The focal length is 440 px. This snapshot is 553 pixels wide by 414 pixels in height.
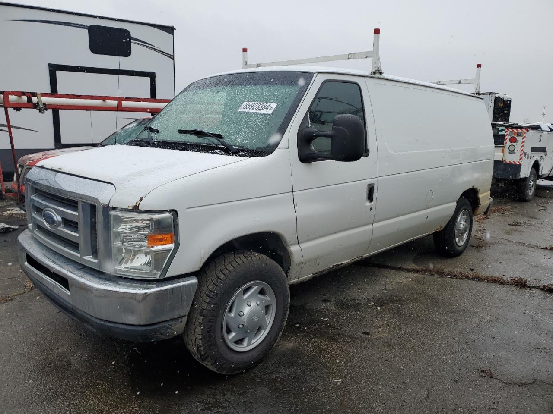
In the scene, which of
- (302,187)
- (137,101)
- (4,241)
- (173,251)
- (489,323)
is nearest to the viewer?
(173,251)

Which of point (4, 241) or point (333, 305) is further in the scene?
point (4, 241)

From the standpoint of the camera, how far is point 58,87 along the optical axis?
25.4ft

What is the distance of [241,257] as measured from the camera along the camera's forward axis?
112 inches

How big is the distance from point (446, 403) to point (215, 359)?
1.48 meters

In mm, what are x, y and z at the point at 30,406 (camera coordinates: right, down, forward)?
(-1482, 1203, 2645)

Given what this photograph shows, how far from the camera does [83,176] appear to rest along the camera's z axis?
2.71 metres

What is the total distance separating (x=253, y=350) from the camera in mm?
3002

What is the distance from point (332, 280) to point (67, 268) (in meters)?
2.85

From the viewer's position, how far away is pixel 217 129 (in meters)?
3.30

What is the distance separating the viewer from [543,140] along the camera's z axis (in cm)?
1086

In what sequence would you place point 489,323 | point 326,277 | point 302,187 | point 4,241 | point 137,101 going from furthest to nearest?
point 137,101, point 4,241, point 326,277, point 489,323, point 302,187

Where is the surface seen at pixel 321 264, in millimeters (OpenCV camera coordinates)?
(369, 471, 3582)

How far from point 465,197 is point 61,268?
15.9ft

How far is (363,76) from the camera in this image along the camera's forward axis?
12.7ft

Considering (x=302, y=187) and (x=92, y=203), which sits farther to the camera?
(x=302, y=187)

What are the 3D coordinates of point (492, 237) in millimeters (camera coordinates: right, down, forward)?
(3437, 485, 6980)

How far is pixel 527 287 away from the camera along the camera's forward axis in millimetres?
4777

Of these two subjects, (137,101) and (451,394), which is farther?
(137,101)

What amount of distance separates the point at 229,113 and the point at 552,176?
11915 millimetres

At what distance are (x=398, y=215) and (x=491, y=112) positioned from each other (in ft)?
36.5

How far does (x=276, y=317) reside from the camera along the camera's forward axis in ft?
10.2

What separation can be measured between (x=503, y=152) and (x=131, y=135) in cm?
835
